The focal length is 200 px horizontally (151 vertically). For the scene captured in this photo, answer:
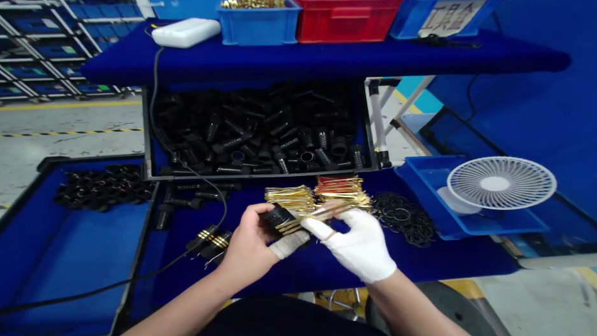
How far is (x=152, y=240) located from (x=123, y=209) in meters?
0.311

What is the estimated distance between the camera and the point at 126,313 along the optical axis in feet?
1.116

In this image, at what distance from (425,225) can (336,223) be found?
402mm

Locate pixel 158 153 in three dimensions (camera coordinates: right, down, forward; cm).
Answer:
(-38.4, -5.4, 50.0)

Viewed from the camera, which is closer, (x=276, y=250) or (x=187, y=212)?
(x=276, y=250)

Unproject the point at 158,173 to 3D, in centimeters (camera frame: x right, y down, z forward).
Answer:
(-38.0, 1.8, 49.1)

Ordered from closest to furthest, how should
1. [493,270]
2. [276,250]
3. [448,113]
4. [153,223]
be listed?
1. [276,250]
2. [153,223]
3. [493,270]
4. [448,113]

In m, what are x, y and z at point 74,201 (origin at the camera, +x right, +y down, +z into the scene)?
(-0.752, 0.149, 0.560)

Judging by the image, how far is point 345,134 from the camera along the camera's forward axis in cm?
62.3

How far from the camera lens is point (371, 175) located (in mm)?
773

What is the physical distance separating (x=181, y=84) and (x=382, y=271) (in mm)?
693

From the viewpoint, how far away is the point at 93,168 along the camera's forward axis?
25.41 inches

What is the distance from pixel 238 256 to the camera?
0.232 metres

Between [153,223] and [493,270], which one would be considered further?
[493,270]

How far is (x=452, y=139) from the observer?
74.2 centimetres

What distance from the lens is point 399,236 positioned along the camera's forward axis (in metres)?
0.540

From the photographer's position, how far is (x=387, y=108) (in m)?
2.869

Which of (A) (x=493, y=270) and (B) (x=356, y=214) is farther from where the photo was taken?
(A) (x=493, y=270)

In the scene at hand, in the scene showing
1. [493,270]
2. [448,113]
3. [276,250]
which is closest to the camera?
[276,250]

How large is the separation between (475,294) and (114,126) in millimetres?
3939

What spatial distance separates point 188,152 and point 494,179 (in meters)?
0.738

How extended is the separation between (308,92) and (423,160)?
1.375ft

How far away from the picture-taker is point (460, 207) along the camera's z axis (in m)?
0.607
